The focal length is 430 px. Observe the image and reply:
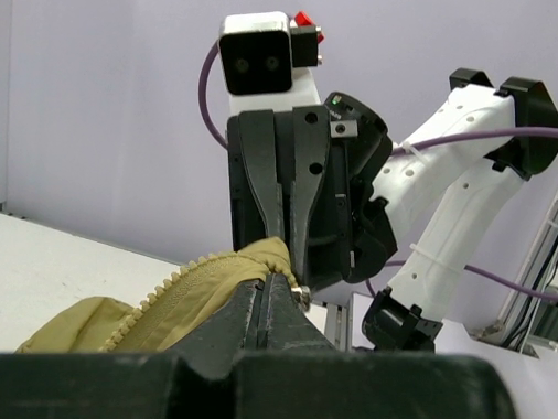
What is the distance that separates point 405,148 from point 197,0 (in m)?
0.524

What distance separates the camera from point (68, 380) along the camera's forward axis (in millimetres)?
34

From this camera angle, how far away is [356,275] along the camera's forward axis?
0.362 metres

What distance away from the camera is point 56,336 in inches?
19.89

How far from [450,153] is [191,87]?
0.527 m

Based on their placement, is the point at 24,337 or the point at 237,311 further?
the point at 24,337

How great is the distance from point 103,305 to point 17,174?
47.8cm

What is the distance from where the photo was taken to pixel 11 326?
0.539 m

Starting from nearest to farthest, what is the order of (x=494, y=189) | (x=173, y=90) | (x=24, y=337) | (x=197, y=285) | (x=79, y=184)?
(x=197, y=285) < (x=494, y=189) < (x=24, y=337) < (x=173, y=90) < (x=79, y=184)

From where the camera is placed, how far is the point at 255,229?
0.819ft

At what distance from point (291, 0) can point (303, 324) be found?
73.7cm

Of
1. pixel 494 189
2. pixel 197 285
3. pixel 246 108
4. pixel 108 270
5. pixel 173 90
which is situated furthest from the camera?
pixel 173 90

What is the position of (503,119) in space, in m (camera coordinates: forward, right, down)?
(0.416, 0.216, -0.086)

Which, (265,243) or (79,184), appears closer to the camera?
(265,243)

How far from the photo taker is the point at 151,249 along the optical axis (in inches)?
34.74

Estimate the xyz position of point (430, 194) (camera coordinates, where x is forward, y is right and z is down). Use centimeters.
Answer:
(40.8, 14.3, -1.4)

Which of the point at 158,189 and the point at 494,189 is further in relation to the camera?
the point at 158,189

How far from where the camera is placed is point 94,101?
2.716 ft

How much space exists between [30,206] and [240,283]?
925 millimetres

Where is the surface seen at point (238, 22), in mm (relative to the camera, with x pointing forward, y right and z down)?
(260, -24, -109)

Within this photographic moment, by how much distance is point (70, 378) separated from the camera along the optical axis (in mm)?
34

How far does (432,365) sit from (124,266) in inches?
30.80

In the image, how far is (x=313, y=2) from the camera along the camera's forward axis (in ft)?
2.395
